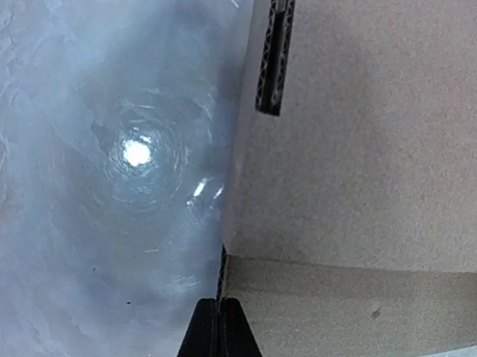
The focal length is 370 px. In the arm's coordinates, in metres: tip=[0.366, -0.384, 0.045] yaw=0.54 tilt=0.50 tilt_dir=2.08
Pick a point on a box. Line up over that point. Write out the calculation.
Box: pixel (382, 217)
Going straight down, the gripper lands at: (215, 282)
Error right in the image ≈ 0.035 m
Error up in the image ≈ 0.030 m
Image right, in the arm's axes = (cos(yaw), sin(yaw)) = (cos(0.54), sin(0.54)) = (0.858, 0.514)
Image up, in the arm's axes = (-sin(yaw), cos(yaw)) = (-0.514, 0.858)
Move = error right × image right + error up × image up = 0.035 × (0.858, 0.514) + 0.030 × (-0.514, 0.858) = (0.015, 0.044) m
Goal = tip + move = (0.366, -0.384) + (0.015, 0.044) = (0.381, -0.340) m
Distance to move = √(0.015² + 0.044²) = 0.046 m
Lined up before moving (within 0.02 m)? 0.046 ≥ 0.02, so no
